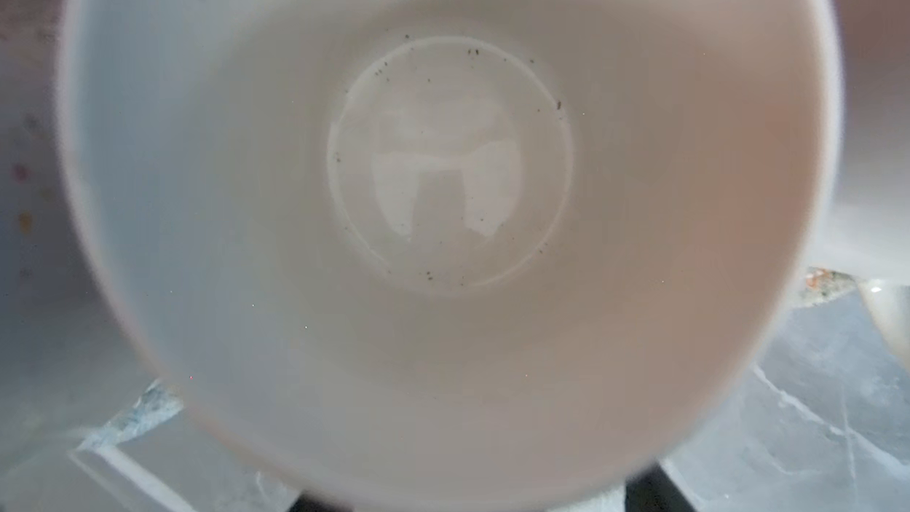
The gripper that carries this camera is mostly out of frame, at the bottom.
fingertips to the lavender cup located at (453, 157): Left 0.9 centimeters; up 3.8 centimeters; forward 6.6 centimeters
